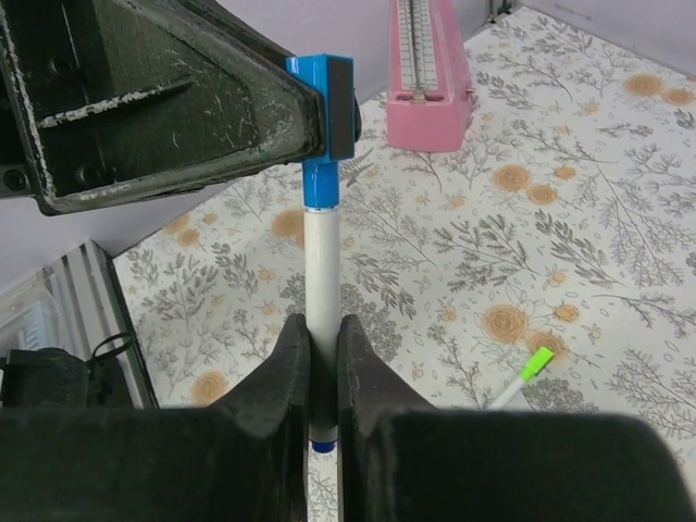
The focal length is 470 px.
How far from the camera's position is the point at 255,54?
0.358ft

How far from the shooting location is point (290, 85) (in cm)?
10.3

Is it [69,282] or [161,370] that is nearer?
[161,370]

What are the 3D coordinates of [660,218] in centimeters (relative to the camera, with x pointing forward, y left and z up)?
(47.0, -30.5, 4.2)

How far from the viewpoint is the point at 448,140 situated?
0.575m

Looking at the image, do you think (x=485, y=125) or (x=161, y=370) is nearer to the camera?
(x=161, y=370)

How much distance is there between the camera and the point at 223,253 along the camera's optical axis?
1.907 feet

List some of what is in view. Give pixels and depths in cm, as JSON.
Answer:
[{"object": "white pen", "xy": [323, 261], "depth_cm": 11.8}, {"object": "light blue cap", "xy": [322, 184], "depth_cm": 11.3}]

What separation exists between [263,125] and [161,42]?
0.124 ft

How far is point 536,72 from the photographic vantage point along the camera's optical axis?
2.056 feet

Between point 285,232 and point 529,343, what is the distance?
0.302 m

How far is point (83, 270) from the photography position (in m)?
0.625

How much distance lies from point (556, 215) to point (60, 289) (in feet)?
2.041

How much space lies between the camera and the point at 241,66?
0.343ft

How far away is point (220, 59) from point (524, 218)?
45.4 centimetres

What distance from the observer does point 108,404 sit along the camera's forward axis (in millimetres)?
491

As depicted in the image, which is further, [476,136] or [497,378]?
[476,136]

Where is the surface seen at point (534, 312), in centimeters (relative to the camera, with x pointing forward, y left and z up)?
(44.7, -17.4, -4.8)
